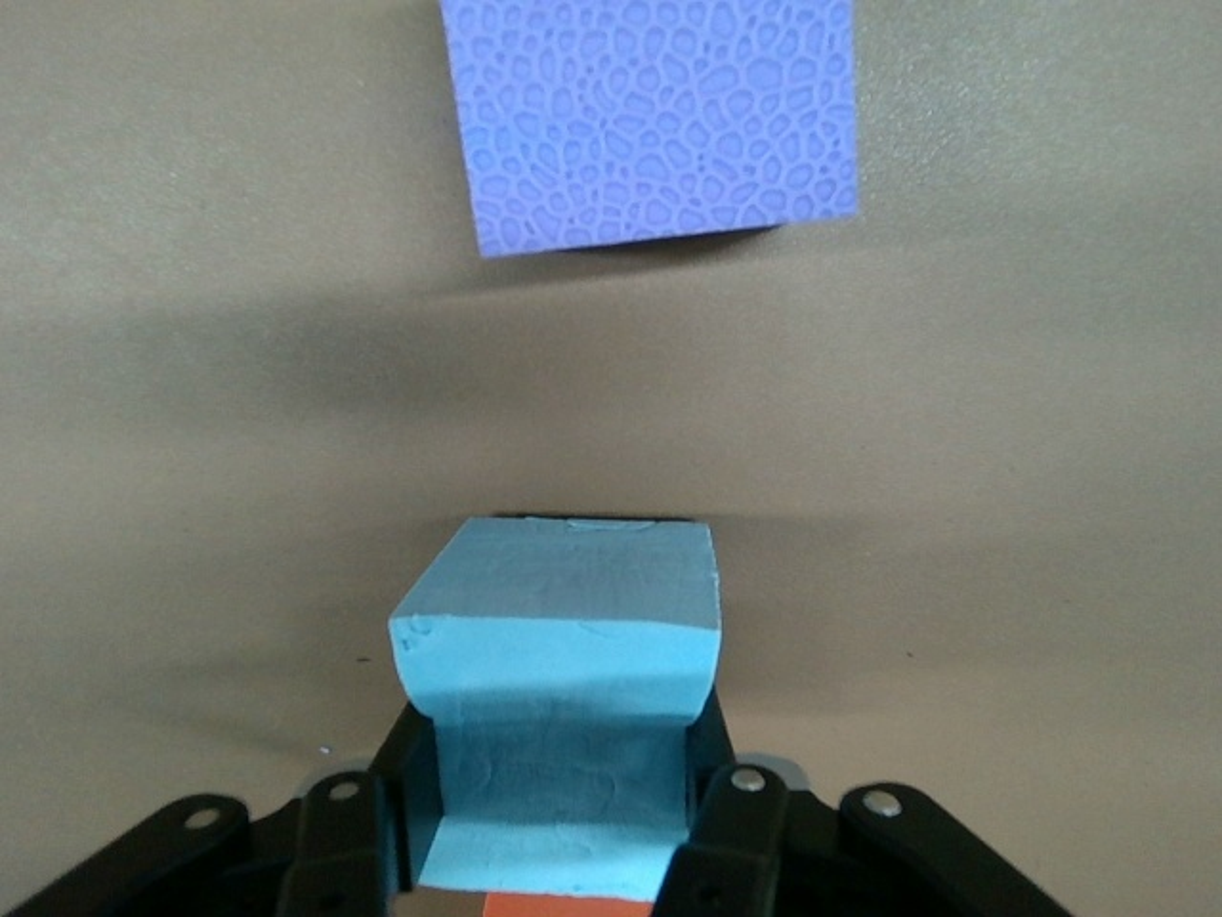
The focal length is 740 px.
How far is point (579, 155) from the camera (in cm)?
9.9
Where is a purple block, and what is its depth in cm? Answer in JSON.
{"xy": [646, 119], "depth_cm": 9.8}
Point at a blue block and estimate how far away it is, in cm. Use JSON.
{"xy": [558, 688], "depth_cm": 13.9}
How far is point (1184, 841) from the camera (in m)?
0.202
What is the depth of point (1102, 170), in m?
0.154
